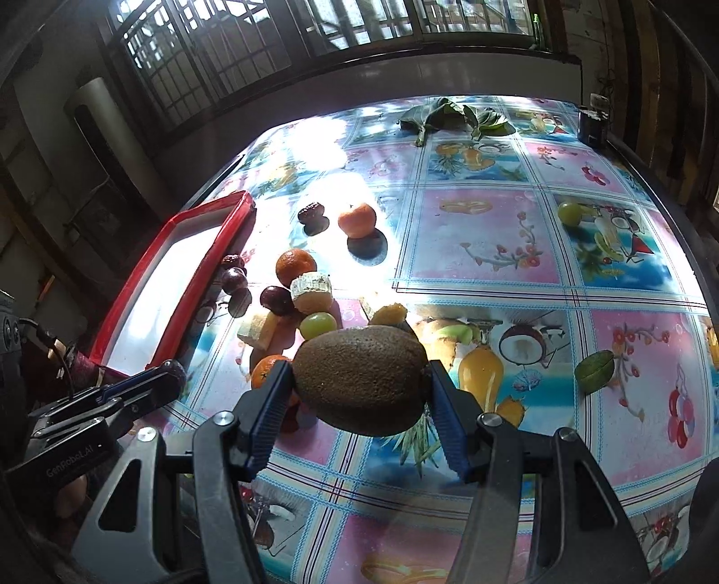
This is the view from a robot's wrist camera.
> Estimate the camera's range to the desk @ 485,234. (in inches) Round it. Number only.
9
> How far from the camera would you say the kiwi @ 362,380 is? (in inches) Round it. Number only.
4
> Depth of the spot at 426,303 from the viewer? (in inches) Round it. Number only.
8
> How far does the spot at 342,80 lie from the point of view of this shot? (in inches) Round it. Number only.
41
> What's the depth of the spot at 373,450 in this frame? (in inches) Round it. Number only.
6
